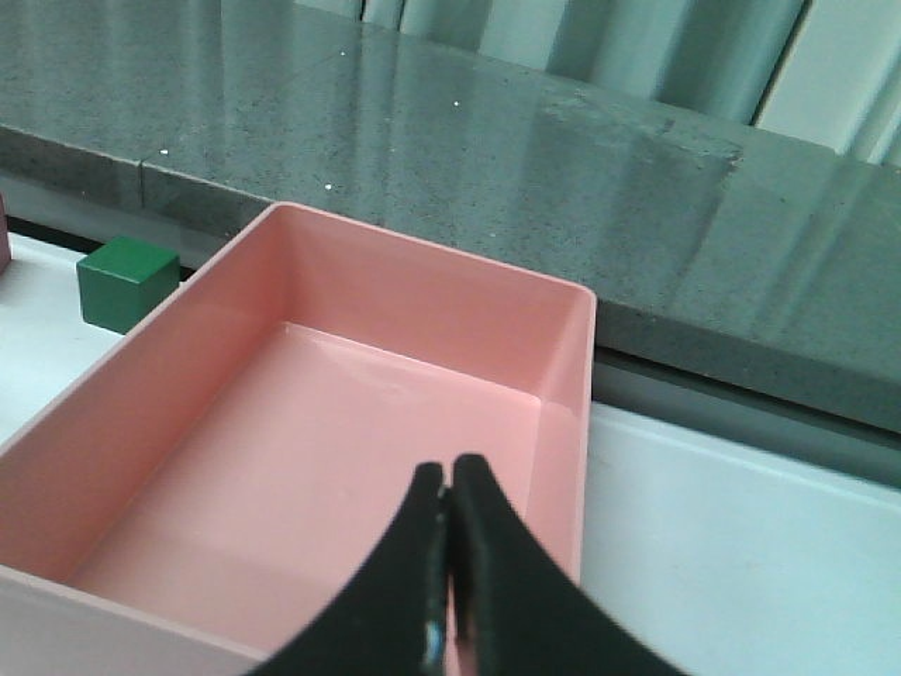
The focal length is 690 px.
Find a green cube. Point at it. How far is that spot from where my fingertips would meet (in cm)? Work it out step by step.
Where the fingertips would meet: pixel (460, 510), depth ≈ 11.7 cm
Green cube: pixel (127, 275), depth ≈ 47.8 cm
Forward = object depth - fingertip depth = 47.8 - 11.7 = 36.1 cm
Right of the fingertips ≈ -22.7 cm
Down from the fingertips ≈ -6.5 cm
Total distance = √(forward² + right² + down²) = √(36.1² + (-22.7)² + (-6.5)²) = 43.1 cm
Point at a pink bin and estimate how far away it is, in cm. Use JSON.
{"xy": [214, 479], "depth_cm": 40.9}
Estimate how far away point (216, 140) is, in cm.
58.1
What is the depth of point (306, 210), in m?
0.495
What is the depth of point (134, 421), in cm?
37.0
